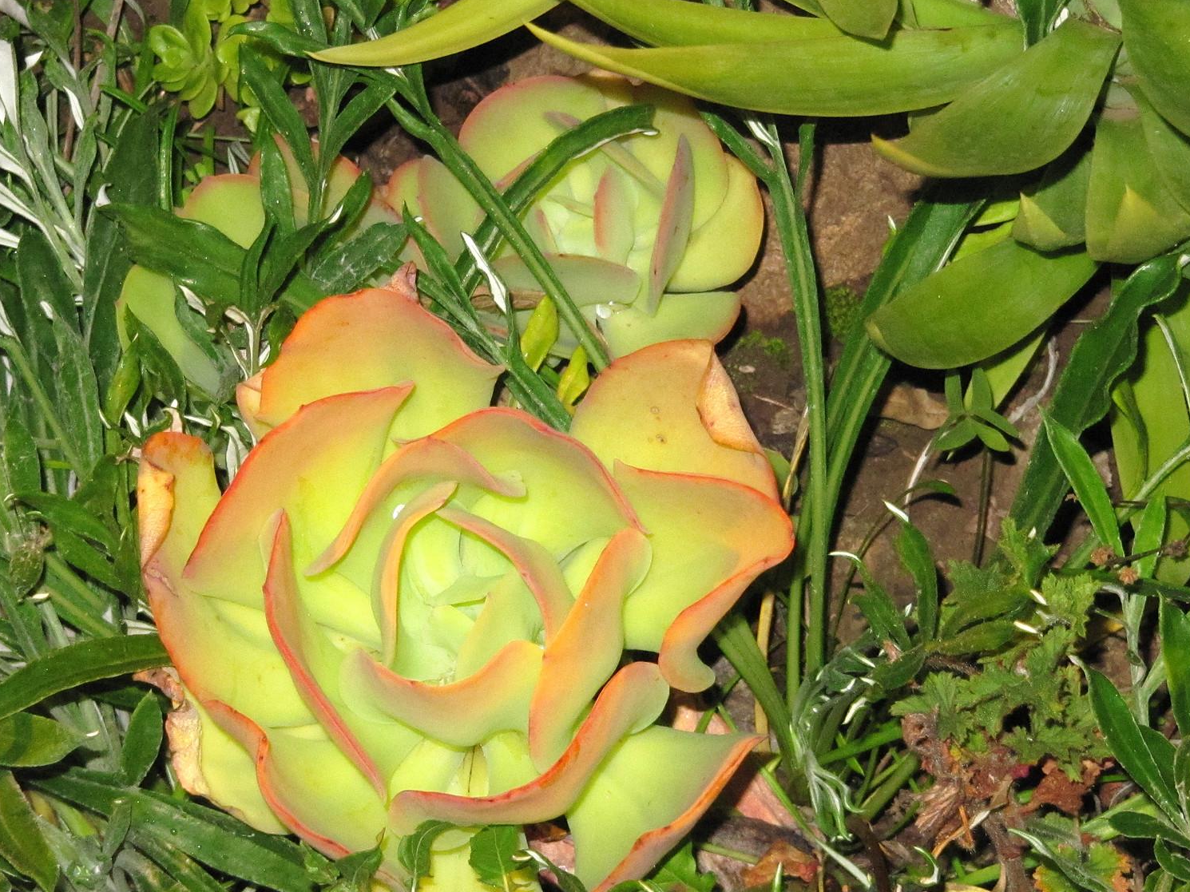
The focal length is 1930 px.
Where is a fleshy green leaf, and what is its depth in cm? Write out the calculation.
Position in the image: (1013, 110)
Edges: (909, 169), (1116, 49)
Size in the image = sqrt((1116 - 909)**2 + (169 - 49)**2) = 239 px
Actual size ~ 7.4 cm
Distance = focal length * actual size / size in the image = 1930 * 7.4 / 239 = 59.8 cm
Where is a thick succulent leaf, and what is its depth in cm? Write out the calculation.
Position in the image: (818, 68)
Edges: (540, 38), (1021, 48)
Size in the image = sqrt((1021 - 540)**2 + (48 - 38)**2) = 481 px
Actual size ~ 15.3 cm
Distance = focal length * actual size / size in the image = 1930 * 15.3 / 481 = 61.4 cm
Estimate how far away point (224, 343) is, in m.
0.70
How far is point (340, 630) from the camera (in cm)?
61.1
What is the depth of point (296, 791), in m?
0.59
